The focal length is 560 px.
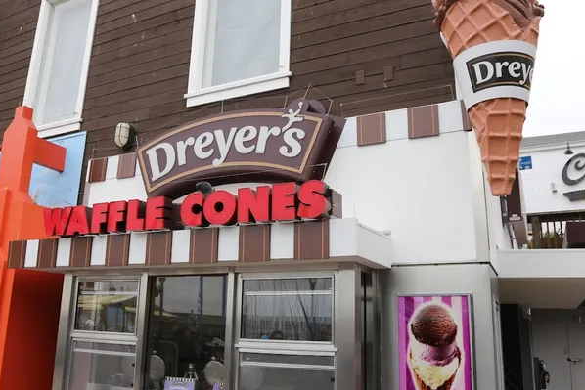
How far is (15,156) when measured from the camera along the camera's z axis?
745 cm

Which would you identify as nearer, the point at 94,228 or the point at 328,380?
the point at 328,380

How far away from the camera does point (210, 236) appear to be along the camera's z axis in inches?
214

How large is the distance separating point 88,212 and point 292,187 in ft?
8.53

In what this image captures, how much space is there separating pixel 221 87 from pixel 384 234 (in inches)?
118

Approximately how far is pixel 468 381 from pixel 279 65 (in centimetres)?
415

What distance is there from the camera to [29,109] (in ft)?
25.5

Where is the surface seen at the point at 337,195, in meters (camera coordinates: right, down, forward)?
(0.40, 0.00, 5.10)

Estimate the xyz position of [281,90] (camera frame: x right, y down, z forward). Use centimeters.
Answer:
(-14, -128, 688)

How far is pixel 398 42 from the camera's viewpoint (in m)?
6.31

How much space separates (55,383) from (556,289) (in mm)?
7104

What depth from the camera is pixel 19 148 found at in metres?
7.49

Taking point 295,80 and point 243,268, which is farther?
point 295,80

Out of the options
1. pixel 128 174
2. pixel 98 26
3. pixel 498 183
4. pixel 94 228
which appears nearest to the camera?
pixel 498 183

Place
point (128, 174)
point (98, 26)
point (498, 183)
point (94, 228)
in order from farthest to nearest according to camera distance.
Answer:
point (98, 26) > point (128, 174) > point (94, 228) > point (498, 183)

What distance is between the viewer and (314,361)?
5.22 meters

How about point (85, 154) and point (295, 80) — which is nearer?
point (295, 80)

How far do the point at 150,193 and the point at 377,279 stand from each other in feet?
9.98

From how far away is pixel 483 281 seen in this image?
5.28 meters

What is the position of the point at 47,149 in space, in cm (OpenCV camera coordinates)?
(-360, -67, 806)

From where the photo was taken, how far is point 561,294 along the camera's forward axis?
963 centimetres

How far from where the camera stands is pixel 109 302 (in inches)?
260

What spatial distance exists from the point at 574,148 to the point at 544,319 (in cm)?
548
